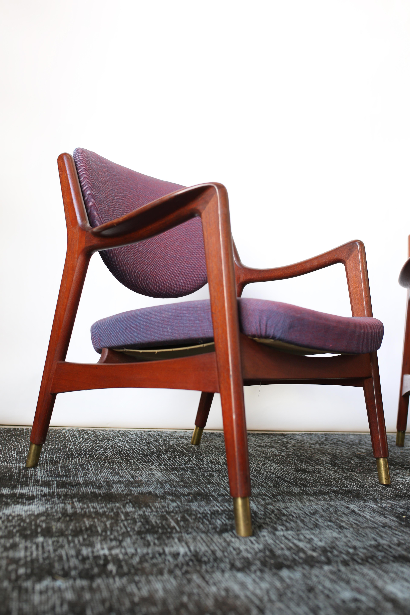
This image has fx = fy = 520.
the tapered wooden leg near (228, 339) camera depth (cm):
89
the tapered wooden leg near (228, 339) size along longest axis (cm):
59
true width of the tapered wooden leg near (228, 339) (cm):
4
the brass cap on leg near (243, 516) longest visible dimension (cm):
6
